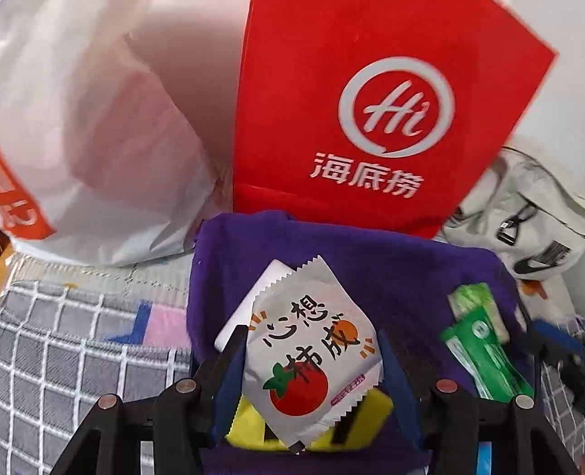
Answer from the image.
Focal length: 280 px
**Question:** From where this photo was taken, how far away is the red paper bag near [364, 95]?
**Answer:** I'd say 6.7in.

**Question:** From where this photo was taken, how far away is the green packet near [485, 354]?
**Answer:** I'd say 8.2in.

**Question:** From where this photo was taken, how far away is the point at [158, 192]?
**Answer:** I'd say 7.4in.

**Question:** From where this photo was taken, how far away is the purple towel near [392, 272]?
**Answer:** I'd say 10.7in.

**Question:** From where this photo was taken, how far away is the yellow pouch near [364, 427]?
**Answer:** I'd say 5.9in.

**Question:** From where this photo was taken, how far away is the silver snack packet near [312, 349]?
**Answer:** I'd say 3.9in.

